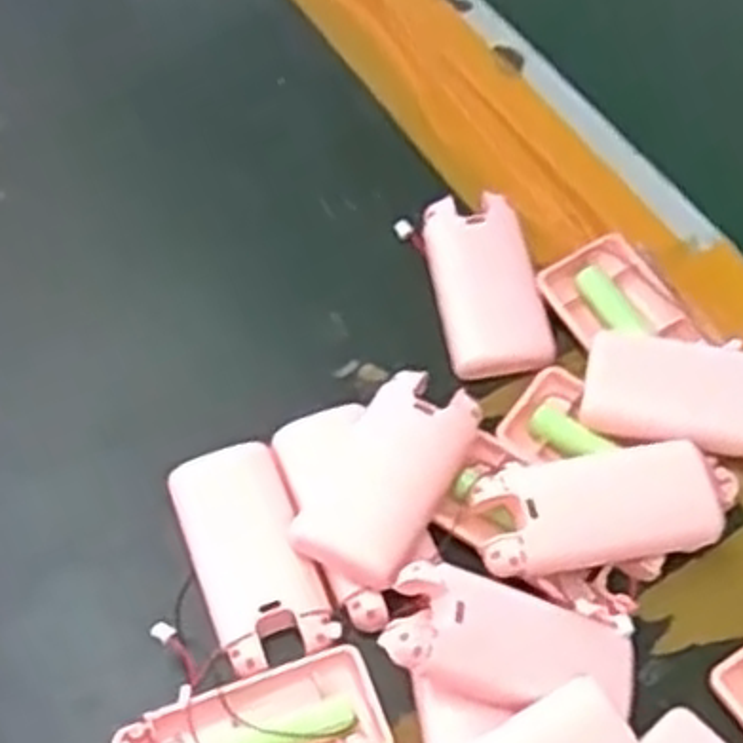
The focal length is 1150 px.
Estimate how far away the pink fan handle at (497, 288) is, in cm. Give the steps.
Edges: (450, 197), (496, 378)
Actual size ≈ 8.5 cm
Size in pixels = √((496 - 450)² + (378 - 197)²) = 187 px
Depth = focal length × actual size / size in pixels = 1150 × 8.5 / 187 = 52.3 cm
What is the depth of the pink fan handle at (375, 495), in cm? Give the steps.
Edges: (464, 392), (344, 582)
Actual size ≈ 9.0 cm
Size in pixels = √((464 - 344)² + (582 - 392)²) = 225 px
Depth = focal length × actual size / size in pixels = 1150 × 9.0 / 225 = 46.0 cm
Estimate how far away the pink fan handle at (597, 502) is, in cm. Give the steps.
Edges: (478, 548), (724, 502)
Actual size ≈ 9.8 cm
Size in pixels = √((724 - 478)² + (548 - 502)²) = 250 px
Depth = focal length × actual size / size in pixels = 1150 × 9.8 / 250 = 45.1 cm
